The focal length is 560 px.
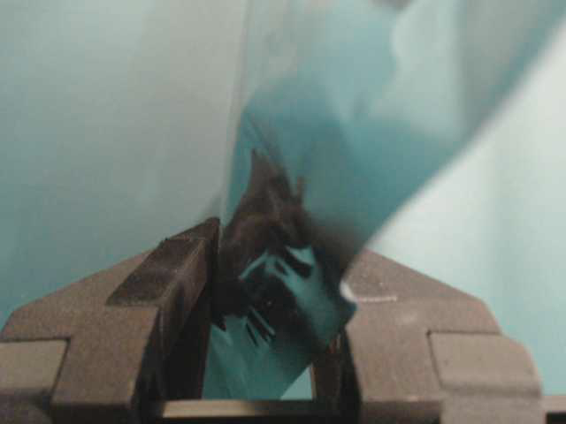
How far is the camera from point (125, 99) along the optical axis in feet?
0.664

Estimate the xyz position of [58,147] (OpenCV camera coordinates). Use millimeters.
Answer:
(-72, -20, 189)

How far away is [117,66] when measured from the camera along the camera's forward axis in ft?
0.684

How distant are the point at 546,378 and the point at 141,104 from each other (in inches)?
6.52

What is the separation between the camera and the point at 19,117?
0.190 meters

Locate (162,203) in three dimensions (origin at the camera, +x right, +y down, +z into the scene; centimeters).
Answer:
(-3.6, -0.1, 18.5)

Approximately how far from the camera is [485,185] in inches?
8.37

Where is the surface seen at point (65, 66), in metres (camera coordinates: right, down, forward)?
(-0.075, -0.052, 0.204)

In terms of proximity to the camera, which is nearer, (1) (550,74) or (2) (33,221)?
(2) (33,221)

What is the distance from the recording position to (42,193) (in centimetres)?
17.9

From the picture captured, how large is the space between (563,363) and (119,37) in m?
0.196

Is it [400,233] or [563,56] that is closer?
[400,233]

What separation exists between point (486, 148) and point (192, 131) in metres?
0.114

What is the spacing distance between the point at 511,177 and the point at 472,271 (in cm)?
4.8

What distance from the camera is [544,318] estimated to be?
7.55 inches

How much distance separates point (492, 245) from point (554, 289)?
27 millimetres

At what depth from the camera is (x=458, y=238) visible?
0.200m

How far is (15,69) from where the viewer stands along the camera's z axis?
0.199m

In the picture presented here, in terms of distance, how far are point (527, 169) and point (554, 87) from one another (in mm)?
49

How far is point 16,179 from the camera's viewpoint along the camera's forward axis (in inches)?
7.04
